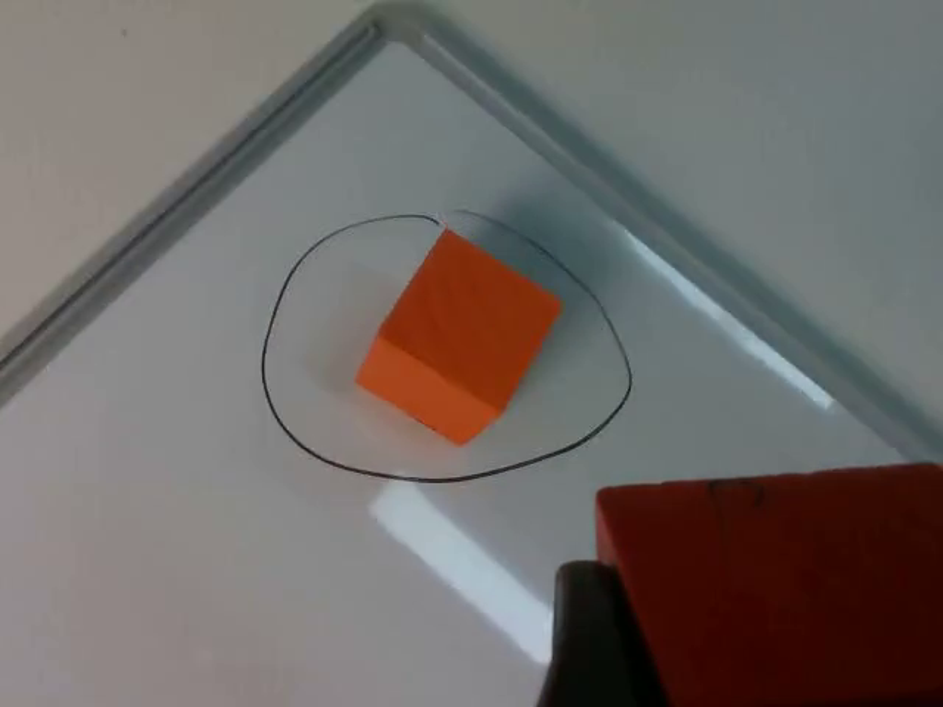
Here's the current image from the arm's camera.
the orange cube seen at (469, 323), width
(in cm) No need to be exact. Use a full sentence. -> The orange cube seen at (469, 323) is roughly 5 centimeters across.
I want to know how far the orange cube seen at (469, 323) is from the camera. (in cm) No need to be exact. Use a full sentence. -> Along the camera's viewing axis, the orange cube seen at (469, 323) is 30 centimeters out.
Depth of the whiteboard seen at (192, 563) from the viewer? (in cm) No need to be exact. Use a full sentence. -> The distance from the camera to the whiteboard seen at (192, 563) is 31 centimeters.
